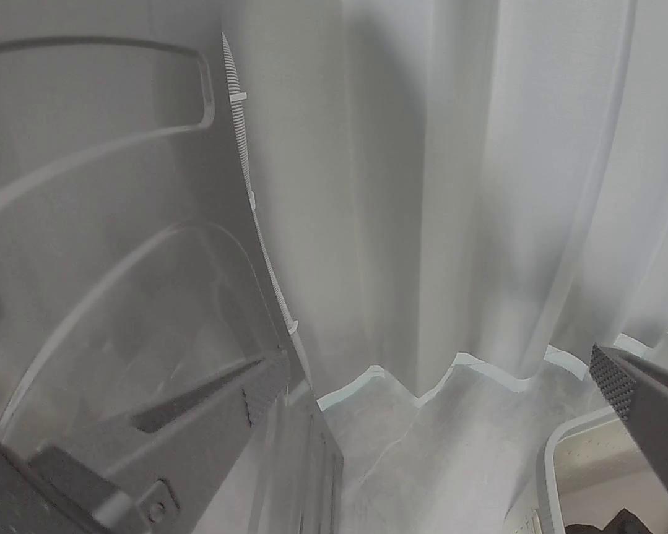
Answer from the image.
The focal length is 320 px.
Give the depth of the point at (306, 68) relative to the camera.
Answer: 346 millimeters
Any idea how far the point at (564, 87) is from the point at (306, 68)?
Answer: 329 millimeters
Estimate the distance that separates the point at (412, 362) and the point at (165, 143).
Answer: 546 millimeters
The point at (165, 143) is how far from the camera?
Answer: 165 millimeters
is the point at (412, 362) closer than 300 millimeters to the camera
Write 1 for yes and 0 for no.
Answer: 0
